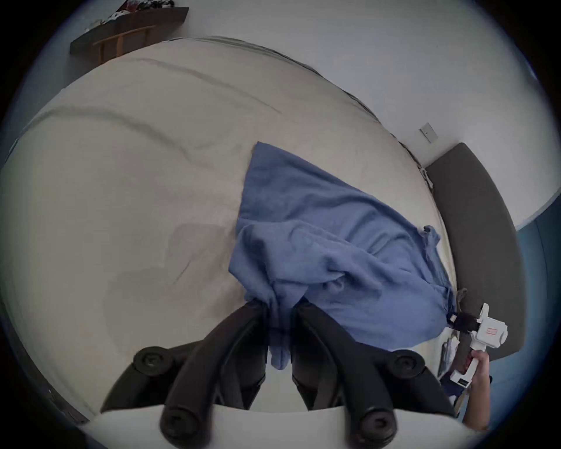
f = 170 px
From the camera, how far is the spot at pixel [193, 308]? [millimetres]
124 millimeters.
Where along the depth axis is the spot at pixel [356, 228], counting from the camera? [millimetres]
243 millimeters.
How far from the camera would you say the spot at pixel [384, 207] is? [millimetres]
301 millimeters.
